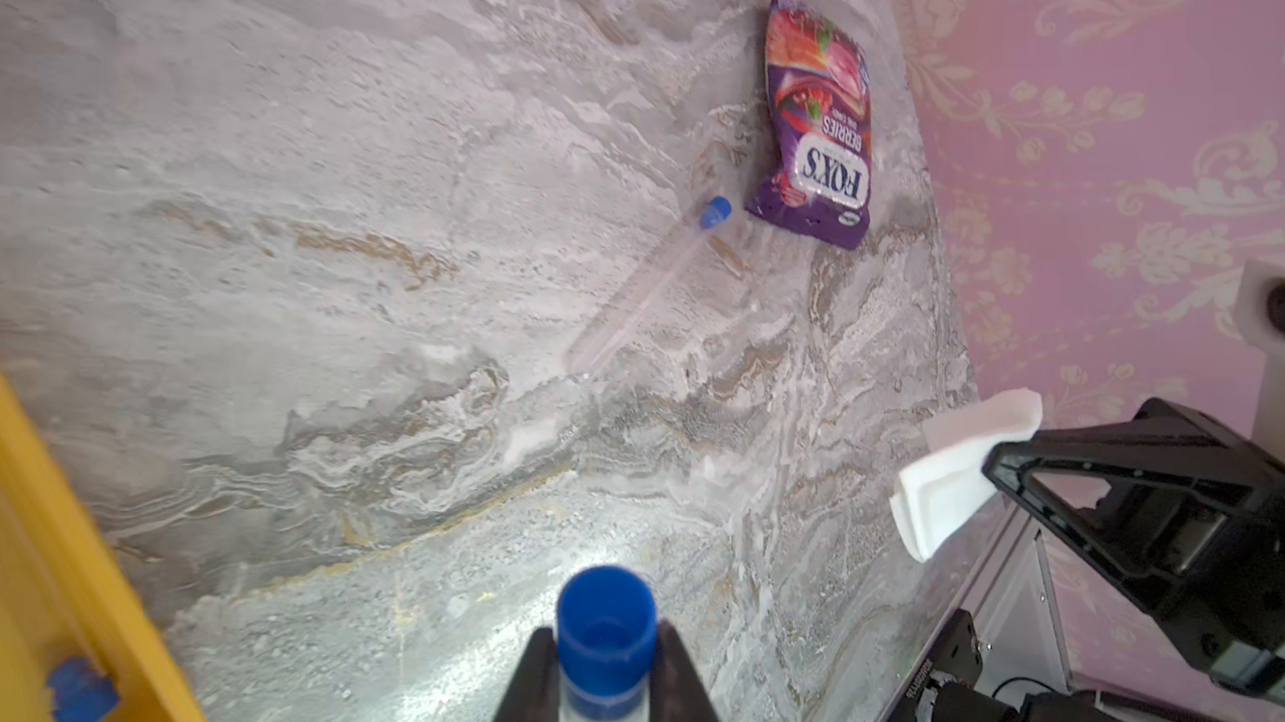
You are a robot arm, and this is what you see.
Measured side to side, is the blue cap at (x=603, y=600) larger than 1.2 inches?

no

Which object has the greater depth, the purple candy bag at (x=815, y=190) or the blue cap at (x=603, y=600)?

the purple candy bag

